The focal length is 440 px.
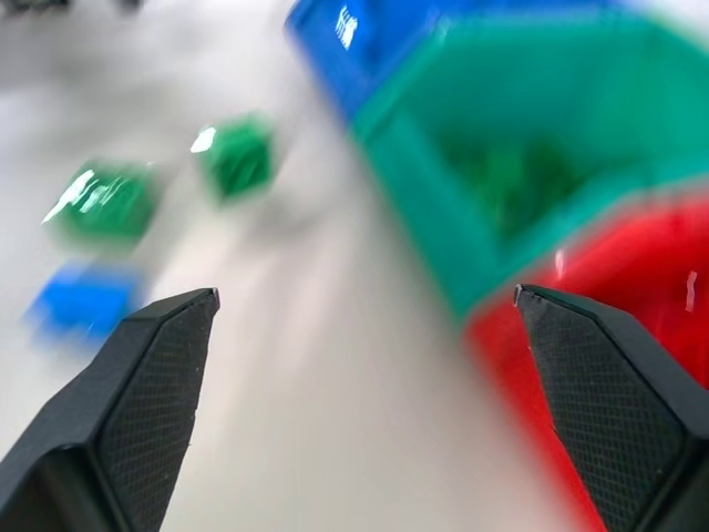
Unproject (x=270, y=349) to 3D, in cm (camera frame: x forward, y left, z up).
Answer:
(19.0, 3.4, -3.6)

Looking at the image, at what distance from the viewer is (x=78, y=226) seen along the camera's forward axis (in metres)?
0.20

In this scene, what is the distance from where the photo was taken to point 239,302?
0.20 m

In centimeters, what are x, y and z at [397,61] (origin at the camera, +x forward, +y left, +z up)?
(21.9, -2.5, 10.3)

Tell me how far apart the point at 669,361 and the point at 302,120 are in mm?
259

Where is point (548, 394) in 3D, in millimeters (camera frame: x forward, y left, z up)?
(89, -41, -26)

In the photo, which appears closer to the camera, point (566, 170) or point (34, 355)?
point (34, 355)

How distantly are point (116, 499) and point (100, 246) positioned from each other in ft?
0.59

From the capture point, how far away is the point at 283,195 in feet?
0.81

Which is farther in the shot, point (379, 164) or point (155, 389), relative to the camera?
point (379, 164)

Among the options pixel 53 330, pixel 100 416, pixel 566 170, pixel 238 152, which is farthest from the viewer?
pixel 566 170

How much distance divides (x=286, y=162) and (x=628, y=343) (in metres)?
0.22

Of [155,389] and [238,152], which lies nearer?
[155,389]

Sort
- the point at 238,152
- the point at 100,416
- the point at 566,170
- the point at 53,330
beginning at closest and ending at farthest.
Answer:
the point at 100,416
the point at 53,330
the point at 238,152
the point at 566,170

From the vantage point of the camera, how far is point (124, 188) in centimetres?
20.4

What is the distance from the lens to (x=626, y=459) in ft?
0.21

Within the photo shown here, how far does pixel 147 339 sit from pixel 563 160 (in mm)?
279

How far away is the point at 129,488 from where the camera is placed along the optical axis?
0.06 meters

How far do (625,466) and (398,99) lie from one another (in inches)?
7.50

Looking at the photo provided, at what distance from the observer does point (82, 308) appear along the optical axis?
0.540 feet

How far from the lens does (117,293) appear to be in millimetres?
172

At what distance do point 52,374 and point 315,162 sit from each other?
17.0 centimetres

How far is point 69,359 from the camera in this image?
17.7 centimetres
